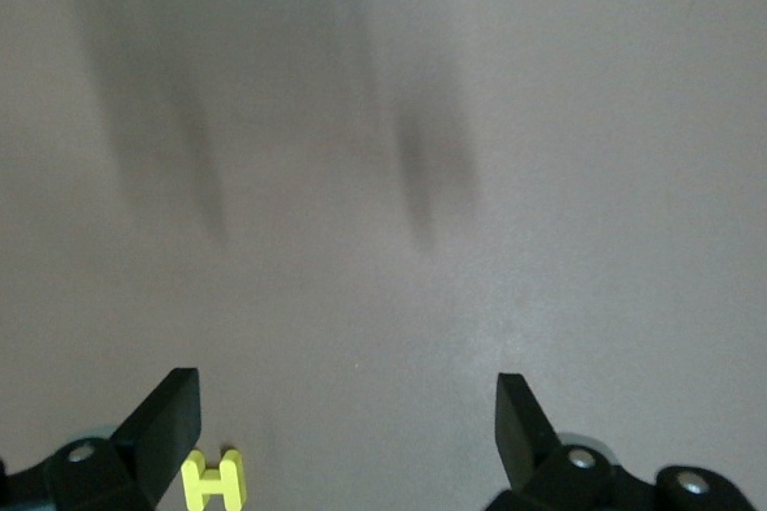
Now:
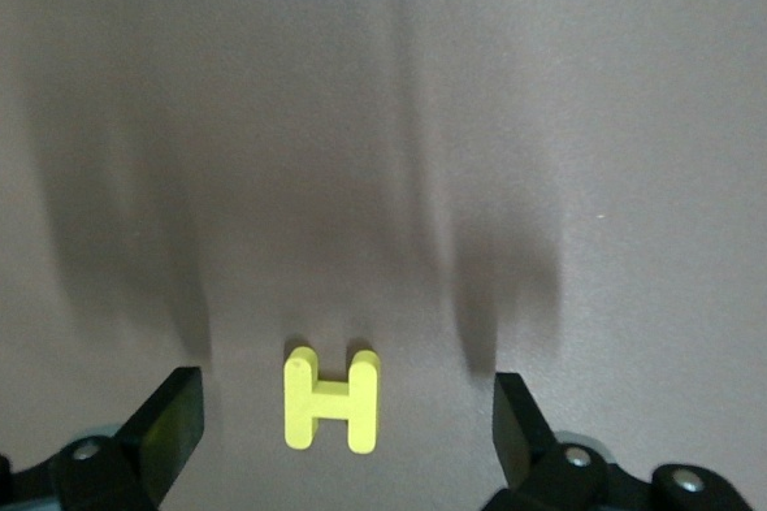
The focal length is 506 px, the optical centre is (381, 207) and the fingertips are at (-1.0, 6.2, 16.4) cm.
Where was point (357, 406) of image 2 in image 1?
[227, 486]
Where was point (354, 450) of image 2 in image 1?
out of view
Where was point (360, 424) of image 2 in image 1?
[231, 496]
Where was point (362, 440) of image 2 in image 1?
[233, 505]
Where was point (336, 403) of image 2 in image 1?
[214, 485]
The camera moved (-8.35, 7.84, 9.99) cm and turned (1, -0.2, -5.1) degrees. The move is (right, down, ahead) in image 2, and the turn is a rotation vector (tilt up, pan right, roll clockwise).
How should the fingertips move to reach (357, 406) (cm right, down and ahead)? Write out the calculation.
Same point in image 1: (227, 486)
Lens distortion: small
Without the rotation = (227, 486) rotated by (-1, 0.2, 5.1) degrees = (203, 482)
Shift in x = 203 − 357 = -154 px
Pixels from centre = 203 − 381 = -178 px
Depth = (focal length × move right − pixels from centre × move ahead) / shift = (506 × (-8.35) − (-178) × 9.99) / (-154) = (-4225.1 − (-1778.22)) / (-154) = -2446.88 / (-154) = 15.9 cm
Right of the camera = (x − centre x) × depth / focal length = (357 − 381) × 15.9 / 506 = -0.8 cm
Down from the camera = (y − centre y) × depth / focal length = (406 − 207) × 15.9 / 506 = 6.3 cm
From the fingertips = (right, down, depth) − fingertips = (-0.8, 6.3, 15.9) − (-1.0, 6.2, 16.4) = (0.2, 0.1, -0.5) cm
Between the fingers? yes
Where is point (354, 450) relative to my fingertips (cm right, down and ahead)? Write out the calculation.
Same point in image 1: out of view, so can't triangulate
Depth by eye ≈ 15.6 cm
Right of the camera = (x − centre x) × depth / focal length = (354 − 381) × 15.6 / 506 = -0.8 cm
Down from the camera = (y − centre y) × depth / focal length = (450 − 207) × 15.6 / 506 = 7.5 cm
From the fingertips = (right, down, depth) − fingertips = (-0.8, 7.5, 15.6) − (-1.0, 6.2, 16.4) = (0.2, 1.3, -0.8) cm
Between the fingers? maybe
